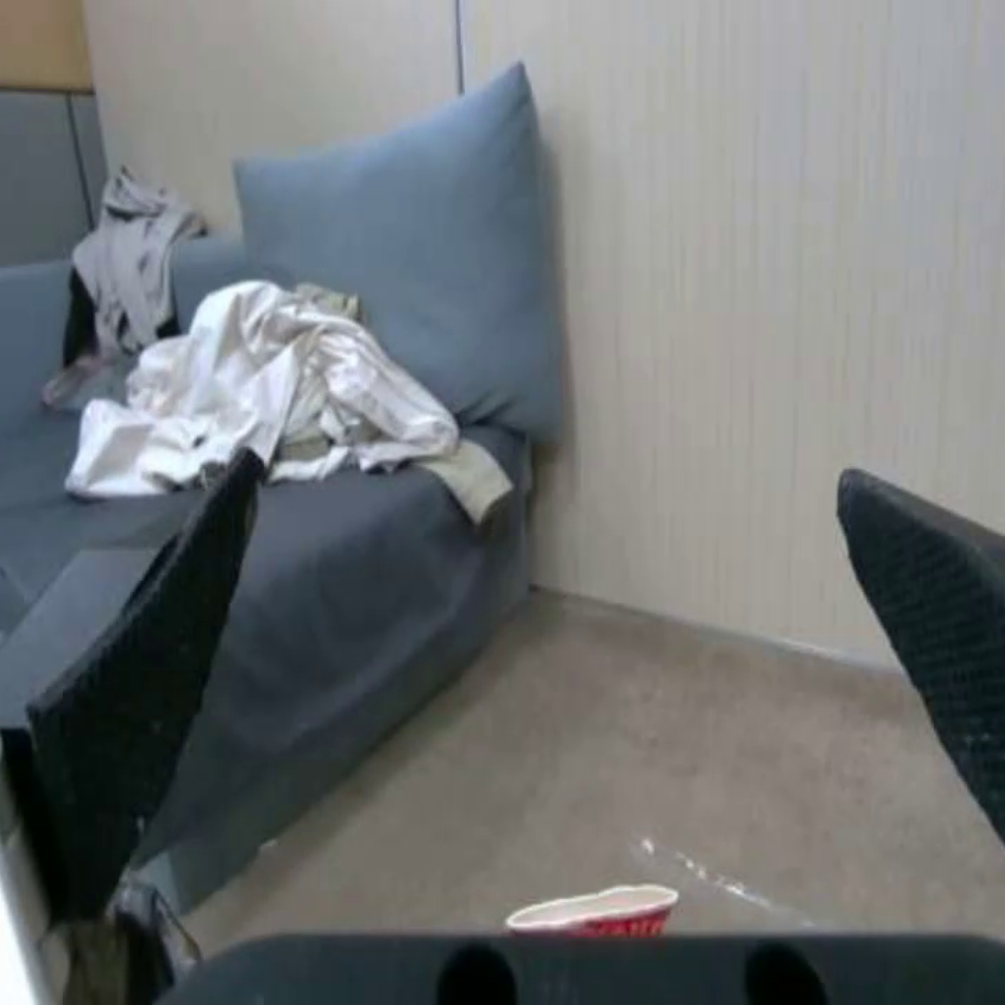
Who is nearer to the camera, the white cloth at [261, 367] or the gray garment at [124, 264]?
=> white cloth
